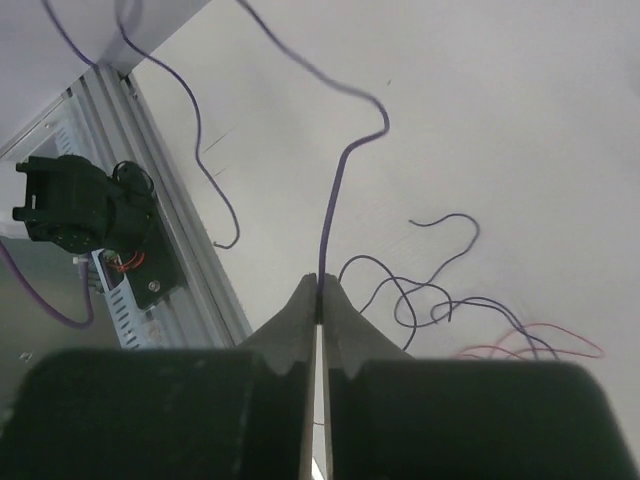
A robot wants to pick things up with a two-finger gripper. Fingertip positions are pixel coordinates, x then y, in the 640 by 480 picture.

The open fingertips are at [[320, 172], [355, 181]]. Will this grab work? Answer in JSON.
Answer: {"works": false, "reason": "slips"}

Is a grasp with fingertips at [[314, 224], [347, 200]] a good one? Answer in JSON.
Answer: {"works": false, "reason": "slips"}

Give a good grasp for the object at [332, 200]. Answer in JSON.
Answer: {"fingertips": [[312, 210], [349, 214]]}

